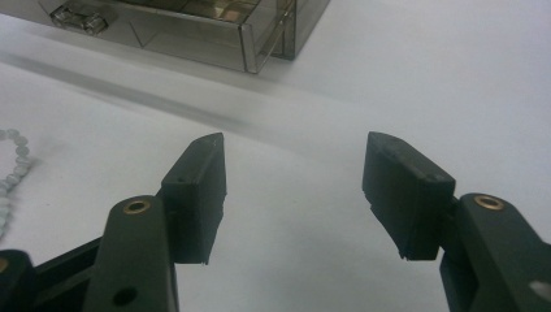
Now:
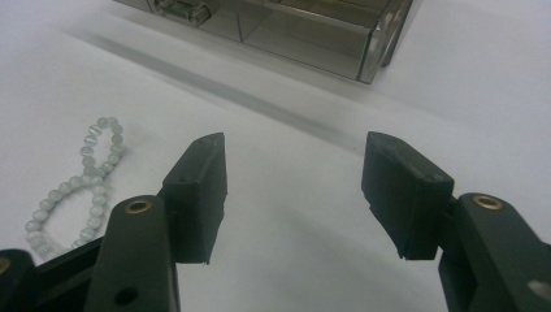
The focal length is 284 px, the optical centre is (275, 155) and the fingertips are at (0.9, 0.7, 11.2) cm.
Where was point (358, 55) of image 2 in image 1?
[237, 48]
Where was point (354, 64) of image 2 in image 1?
[239, 57]
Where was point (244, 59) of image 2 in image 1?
[161, 65]
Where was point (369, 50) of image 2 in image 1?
[244, 42]
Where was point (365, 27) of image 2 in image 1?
[233, 23]
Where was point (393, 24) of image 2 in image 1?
[284, 19]
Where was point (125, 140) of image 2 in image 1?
[32, 151]
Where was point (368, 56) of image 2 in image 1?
[245, 48]
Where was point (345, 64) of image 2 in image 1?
[236, 59]
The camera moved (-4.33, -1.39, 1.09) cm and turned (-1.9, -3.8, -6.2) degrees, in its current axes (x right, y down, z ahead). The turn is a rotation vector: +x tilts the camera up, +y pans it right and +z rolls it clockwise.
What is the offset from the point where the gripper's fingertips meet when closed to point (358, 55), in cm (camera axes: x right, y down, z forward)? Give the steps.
Match in image 1: (237, 48)
Lens distortion: small
Without the rotation = (237, 48) rotated by (1.9, 3.8, 6.2) degrees = (268, 35)
Shift in x = 268 - 358 = -90 px
Pixels from centre = 268 - 275 = -7 px
Depth = (focal length * move right - pixels from centre * move ahead) / shift = (284 * (-4.33) - (-7) * 1.09) / (-90) = (-1229.72 - (-7.63)) / (-90) = -1222.09 / (-90) = 13.6 cm
Right of the camera = (x - centre x) * depth / focal length = (358 - 275) * 13.6 / 284 = 4.0 cm
Down from the camera = (y - centre y) * depth / focal length = (55 - 155) * 13.6 / 284 = -4.8 cm
Offset = (right, down, depth) - fingertips = (4.0, -4.8, 13.6) - (0.9, 0.7, 11.2) = (3.1, -5.5, 2.4) cm
Between the fingers? no
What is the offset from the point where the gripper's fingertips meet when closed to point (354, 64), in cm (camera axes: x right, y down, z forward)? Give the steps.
Match in image 1: (239, 57)
Lens distortion: small
Without the rotation = (239, 57) rotated by (1.9, 3.8, 6.2) degrees = (269, 45)
Shift in x = 269 - 354 = -85 px
Pixels from centre = 269 - 275 = -6 px
Depth = (focal length * move right - pixels from centre * move ahead) / shift = (284 * (-4.33) - (-6) * 1.09) / (-85) = (-1229.72 - (-6.54)) / (-85) = -1223.18 / (-85) = 14.4 cm
Right of the camera = (x - centre x) * depth / focal length = (354 - 275) * 14.4 / 284 = 4.0 cm
Down from the camera = (y - centre y) * depth / focal length = (64 - 155) * 14.4 / 284 = -4.6 cm
Offset = (right, down, depth) - fingertips = (4.0, -4.6, 14.4) - (0.9, 0.7, 11.2) = (3.1, -5.3, 3.2) cm
Between the fingers? no
